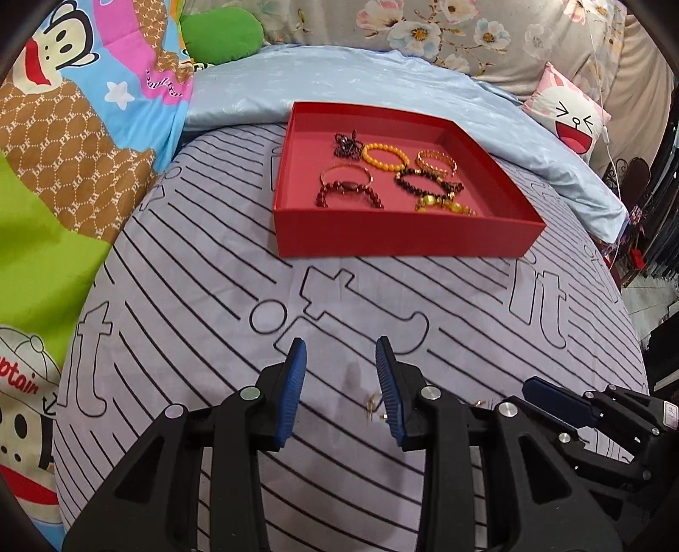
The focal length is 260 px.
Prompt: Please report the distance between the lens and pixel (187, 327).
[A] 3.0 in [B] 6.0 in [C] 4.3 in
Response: [B] 6.0 in

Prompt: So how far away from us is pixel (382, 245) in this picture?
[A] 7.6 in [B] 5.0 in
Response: [A] 7.6 in

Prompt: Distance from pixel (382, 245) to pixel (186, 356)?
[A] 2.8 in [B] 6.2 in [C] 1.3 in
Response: [B] 6.2 in

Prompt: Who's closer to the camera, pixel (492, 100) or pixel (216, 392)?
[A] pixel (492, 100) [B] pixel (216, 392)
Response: [B] pixel (216, 392)

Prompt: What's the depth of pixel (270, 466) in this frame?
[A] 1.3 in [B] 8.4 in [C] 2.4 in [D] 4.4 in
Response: [D] 4.4 in

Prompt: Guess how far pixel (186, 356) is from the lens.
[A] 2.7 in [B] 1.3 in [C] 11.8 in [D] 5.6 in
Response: [D] 5.6 in

